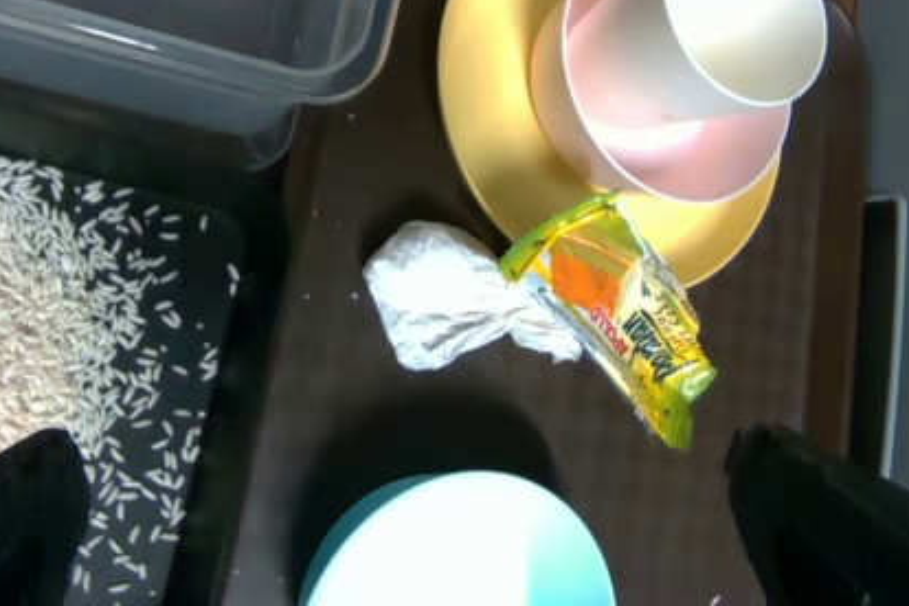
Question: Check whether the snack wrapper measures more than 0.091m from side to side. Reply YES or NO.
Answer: NO

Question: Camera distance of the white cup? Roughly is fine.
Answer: Around 0.26m.

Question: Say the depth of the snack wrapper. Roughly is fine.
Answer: I'd say 0.27m.

